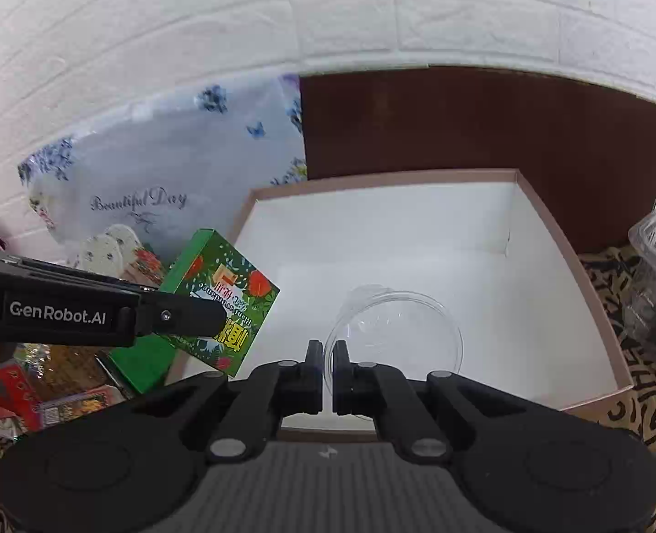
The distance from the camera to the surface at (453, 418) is 69 millimetres.
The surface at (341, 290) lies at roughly 387 millimetres from the camera.
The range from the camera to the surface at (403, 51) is 289 millimetres.
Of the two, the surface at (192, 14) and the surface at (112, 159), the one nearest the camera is the surface at (192, 14).
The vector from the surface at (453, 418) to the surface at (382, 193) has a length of 306 millimetres.
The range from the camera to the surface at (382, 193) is 352 millimetres.
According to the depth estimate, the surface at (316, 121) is 315 millimetres from the camera.
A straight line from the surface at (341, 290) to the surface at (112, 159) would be 328 millimetres long.
